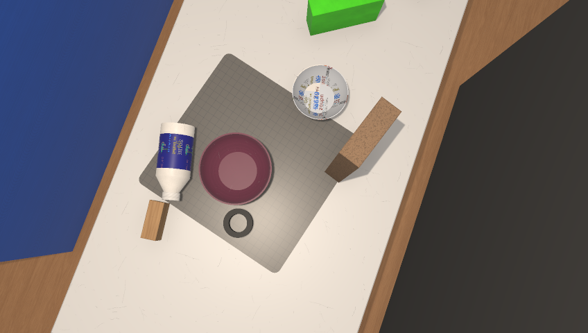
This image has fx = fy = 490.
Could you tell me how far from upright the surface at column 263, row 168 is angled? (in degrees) 40
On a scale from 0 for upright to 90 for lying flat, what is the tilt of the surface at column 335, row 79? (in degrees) 27
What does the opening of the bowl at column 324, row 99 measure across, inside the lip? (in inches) 3.7
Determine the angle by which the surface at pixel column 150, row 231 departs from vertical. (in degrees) 90
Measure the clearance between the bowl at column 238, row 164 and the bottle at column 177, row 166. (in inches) 0.7
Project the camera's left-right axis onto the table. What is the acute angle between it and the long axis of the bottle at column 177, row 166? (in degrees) 86
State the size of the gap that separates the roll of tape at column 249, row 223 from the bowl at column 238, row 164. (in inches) 0.5
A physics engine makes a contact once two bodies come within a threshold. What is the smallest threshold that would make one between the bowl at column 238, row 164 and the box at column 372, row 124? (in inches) 3.7
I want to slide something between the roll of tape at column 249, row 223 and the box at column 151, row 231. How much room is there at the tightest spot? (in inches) 4.0
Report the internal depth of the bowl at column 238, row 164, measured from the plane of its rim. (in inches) 1.7
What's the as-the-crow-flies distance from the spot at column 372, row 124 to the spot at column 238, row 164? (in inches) 12.7
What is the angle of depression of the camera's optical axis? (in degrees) 84
